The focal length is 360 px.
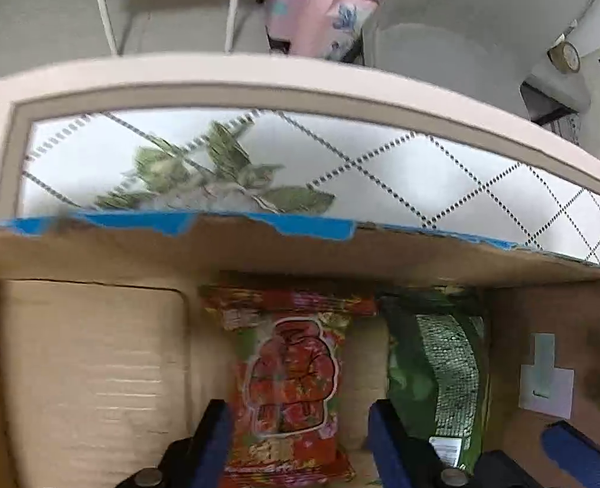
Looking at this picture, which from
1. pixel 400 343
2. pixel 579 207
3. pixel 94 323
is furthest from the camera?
pixel 579 207

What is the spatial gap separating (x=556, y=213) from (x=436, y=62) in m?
0.496

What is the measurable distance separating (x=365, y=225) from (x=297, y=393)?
0.337 ft

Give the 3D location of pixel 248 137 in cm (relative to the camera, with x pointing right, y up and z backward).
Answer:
(-3.0, 6.4, -20.7)

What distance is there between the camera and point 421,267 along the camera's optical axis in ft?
0.494

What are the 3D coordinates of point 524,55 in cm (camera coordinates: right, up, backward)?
(49.0, 45.3, -62.0)

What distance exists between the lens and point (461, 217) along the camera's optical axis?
0.235m

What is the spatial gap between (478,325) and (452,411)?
0.183 feet

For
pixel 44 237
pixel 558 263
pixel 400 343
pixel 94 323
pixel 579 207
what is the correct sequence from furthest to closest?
pixel 579 207 → pixel 400 343 → pixel 94 323 → pixel 558 263 → pixel 44 237

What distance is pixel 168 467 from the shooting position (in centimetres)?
7.2

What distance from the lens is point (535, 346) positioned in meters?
0.182

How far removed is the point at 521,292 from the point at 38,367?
29.5cm

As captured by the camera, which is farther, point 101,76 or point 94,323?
point 101,76

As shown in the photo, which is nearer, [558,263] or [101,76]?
[558,263]

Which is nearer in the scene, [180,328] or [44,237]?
[44,237]

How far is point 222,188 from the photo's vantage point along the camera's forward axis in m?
0.199

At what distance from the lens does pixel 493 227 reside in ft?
0.792

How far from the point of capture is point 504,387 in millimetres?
202

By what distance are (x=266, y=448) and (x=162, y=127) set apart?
0.185 meters

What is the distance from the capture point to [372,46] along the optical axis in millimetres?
609

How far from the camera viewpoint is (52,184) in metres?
0.177

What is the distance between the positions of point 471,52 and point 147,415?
0.848 m

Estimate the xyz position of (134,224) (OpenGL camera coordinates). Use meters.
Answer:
(-0.038, 0.006, -0.077)
